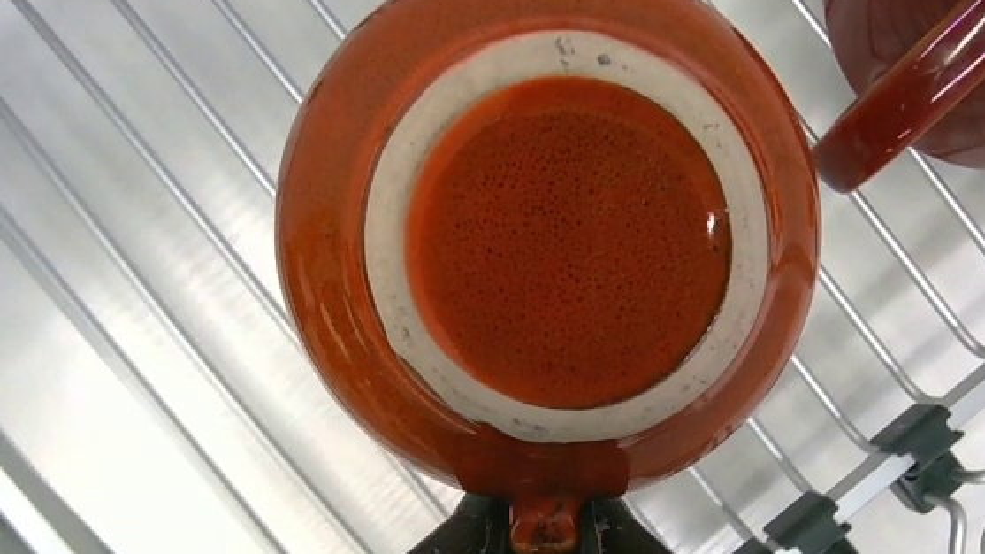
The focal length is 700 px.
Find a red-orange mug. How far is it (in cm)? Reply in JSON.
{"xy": [549, 215], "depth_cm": 8.4}
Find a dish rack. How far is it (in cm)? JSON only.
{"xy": [183, 462], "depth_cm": 25.7}
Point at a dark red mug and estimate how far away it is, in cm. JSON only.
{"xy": [984, 55], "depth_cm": 16.1}
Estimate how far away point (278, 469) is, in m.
0.26
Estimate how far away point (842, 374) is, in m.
0.26
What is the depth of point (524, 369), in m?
0.09
